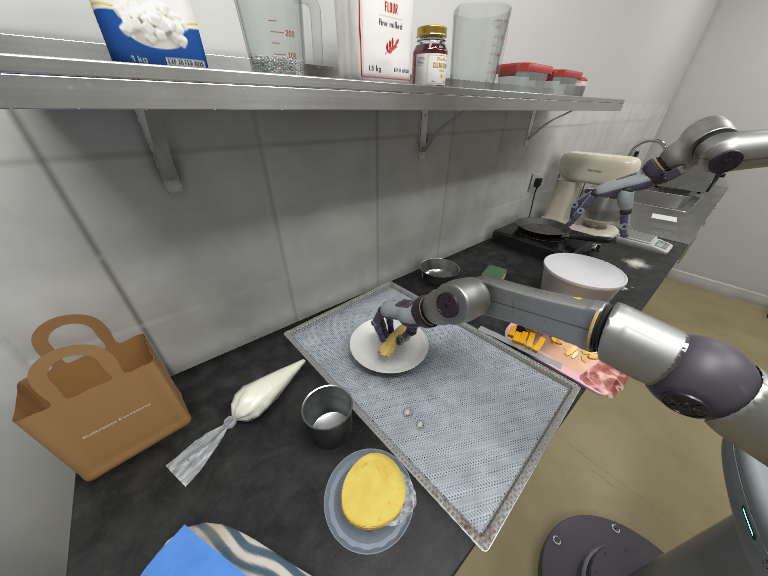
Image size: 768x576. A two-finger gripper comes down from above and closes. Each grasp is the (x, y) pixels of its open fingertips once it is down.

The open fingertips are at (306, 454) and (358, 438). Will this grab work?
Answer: No

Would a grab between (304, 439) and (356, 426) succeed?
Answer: Yes

